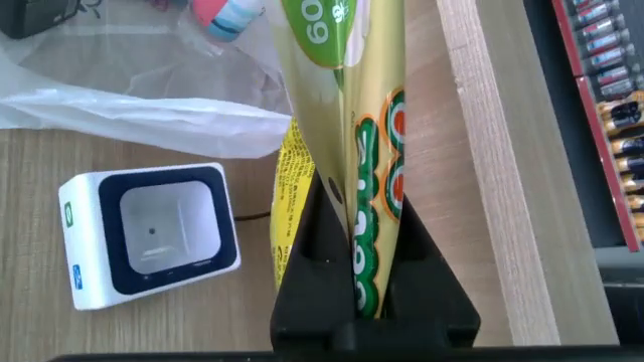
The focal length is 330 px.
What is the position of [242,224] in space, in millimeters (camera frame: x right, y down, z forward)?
(-90, 51, 364)

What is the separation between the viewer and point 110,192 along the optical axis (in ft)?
0.77

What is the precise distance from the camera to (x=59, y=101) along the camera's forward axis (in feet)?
0.80

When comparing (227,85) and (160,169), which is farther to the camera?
(227,85)

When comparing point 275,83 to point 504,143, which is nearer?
point 504,143

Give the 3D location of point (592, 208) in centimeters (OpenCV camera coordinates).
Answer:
(132.1, 14.6, 159.5)

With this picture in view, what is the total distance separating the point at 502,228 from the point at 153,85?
32.5cm

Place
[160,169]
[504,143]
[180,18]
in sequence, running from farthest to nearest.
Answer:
[180,18], [160,169], [504,143]

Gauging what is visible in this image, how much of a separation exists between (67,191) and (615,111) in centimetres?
216.0

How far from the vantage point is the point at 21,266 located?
0.767ft

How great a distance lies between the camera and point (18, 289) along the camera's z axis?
0.23 meters

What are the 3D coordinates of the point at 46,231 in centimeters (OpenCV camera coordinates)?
(-21.1, 4.0, 24.7)

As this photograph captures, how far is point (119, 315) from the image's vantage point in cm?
26.8

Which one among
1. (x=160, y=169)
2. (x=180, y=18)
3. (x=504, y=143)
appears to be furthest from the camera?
(x=180, y=18)

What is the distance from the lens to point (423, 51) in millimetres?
401

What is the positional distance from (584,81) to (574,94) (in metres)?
0.08

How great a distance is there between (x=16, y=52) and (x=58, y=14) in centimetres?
4.6

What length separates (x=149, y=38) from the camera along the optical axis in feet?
1.09

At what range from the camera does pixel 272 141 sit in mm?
354

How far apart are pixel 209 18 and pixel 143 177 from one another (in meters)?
0.19

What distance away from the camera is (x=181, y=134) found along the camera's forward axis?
30.3 centimetres

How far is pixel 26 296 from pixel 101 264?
0.220 feet

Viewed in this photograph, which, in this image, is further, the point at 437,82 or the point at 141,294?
the point at 437,82
